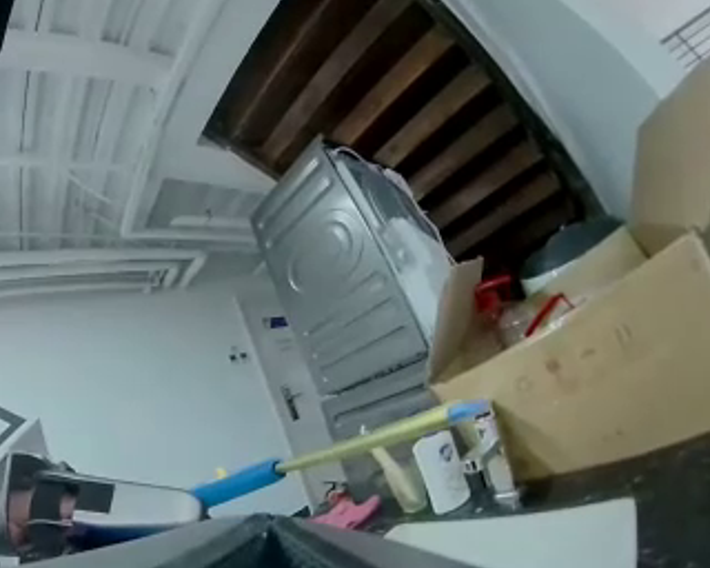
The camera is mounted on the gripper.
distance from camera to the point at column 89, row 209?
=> 1.84 metres.
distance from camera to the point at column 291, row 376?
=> 3.01 metres.
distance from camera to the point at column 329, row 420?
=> 1.17 metres.
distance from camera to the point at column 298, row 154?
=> 2.02 metres.
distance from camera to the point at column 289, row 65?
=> 1.60 metres.
